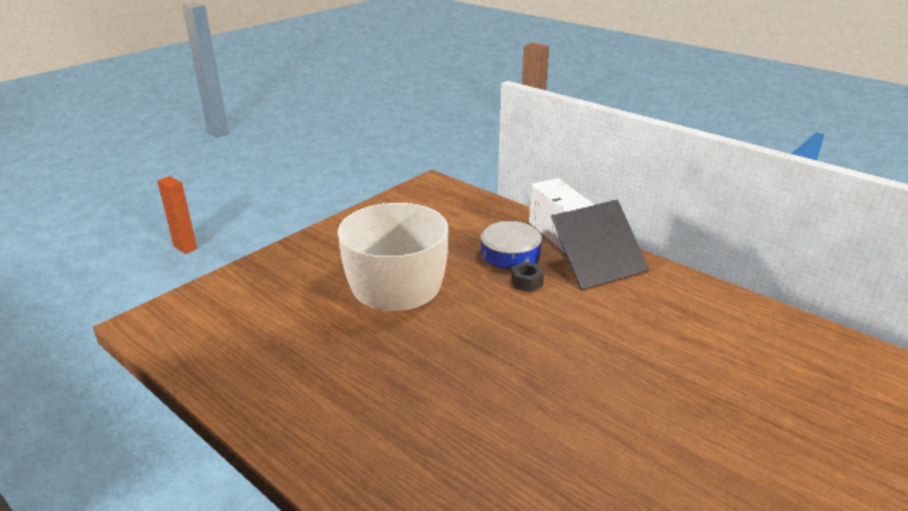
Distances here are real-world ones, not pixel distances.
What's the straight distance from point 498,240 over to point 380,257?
Roughly 201 mm.

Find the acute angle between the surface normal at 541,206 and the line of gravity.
Roughly 90°.

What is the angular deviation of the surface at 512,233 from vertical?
Roughly 90°.

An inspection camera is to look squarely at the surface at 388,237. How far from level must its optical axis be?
Roughly 8°.

